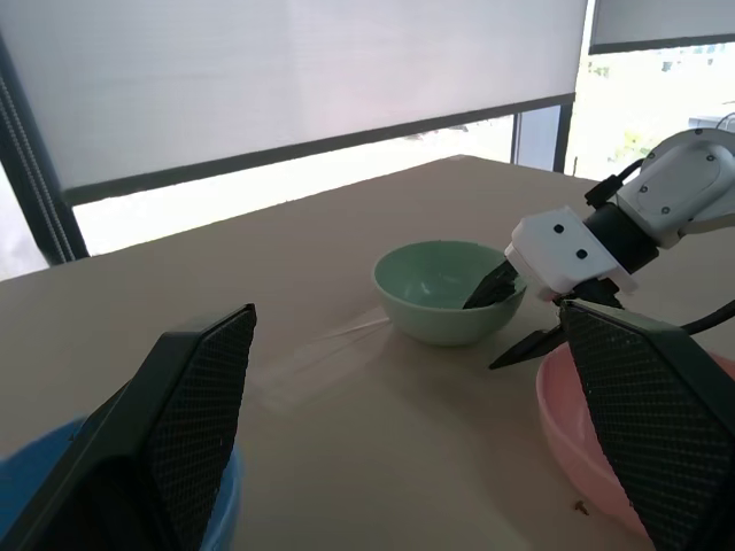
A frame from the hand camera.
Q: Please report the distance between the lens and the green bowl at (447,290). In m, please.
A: 0.442
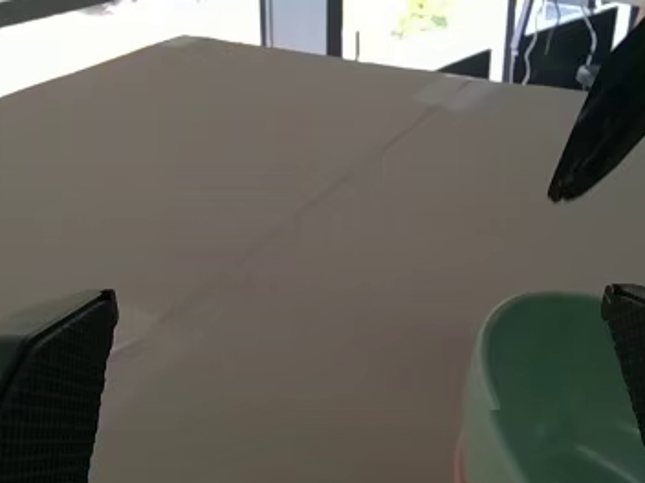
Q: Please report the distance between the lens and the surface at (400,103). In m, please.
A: 0.707
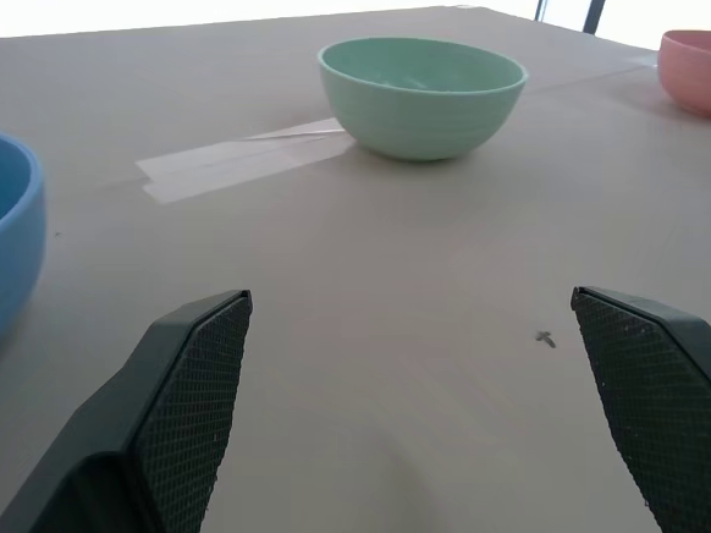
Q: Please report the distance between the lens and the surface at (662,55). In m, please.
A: 0.471
